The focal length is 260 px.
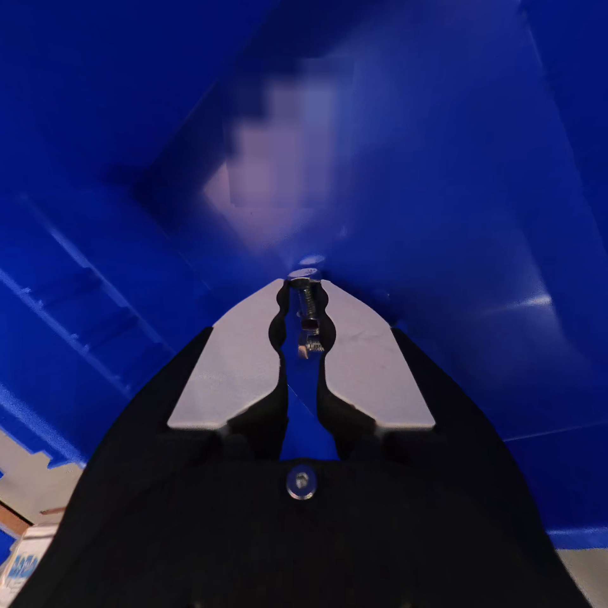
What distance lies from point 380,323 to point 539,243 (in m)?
0.09

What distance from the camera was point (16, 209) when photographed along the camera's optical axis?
10.6cm

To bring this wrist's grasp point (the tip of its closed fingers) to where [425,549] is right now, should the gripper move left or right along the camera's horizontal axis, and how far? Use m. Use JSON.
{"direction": "right", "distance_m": 0.020}

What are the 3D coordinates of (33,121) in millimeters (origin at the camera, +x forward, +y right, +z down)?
(85, -91, -61)

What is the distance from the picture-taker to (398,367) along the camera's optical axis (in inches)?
3.07

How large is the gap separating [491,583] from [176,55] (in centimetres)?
16.2

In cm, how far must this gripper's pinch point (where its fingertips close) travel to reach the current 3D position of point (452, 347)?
9.4

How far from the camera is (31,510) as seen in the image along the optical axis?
852 millimetres

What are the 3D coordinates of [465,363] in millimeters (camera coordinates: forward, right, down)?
(151, 96, 35)

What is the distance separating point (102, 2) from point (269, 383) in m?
0.11

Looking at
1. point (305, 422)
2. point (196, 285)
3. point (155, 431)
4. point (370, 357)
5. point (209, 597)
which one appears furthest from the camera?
point (305, 422)

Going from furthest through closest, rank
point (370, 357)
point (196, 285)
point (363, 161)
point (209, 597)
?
point (196, 285) → point (363, 161) → point (370, 357) → point (209, 597)

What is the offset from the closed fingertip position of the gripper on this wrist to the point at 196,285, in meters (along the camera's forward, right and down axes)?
(0.021, -0.069, -0.002)

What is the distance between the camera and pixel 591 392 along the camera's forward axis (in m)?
0.14

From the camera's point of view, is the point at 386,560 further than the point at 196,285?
No

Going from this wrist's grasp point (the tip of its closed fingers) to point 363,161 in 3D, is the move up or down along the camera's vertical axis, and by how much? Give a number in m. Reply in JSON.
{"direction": "up", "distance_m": 0.056}

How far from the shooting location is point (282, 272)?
0.15m

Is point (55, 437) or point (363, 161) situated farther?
point (363, 161)

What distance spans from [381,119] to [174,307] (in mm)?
139

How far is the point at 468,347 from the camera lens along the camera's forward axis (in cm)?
14.7

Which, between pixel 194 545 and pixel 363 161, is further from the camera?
pixel 363 161

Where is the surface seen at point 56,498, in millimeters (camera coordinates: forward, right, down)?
(747, -724, 569)

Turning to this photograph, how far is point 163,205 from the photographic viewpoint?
0.498ft

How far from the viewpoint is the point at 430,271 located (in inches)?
5.27

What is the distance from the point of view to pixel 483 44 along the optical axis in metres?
0.09

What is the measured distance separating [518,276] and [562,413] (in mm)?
95

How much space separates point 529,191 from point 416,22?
8.1cm
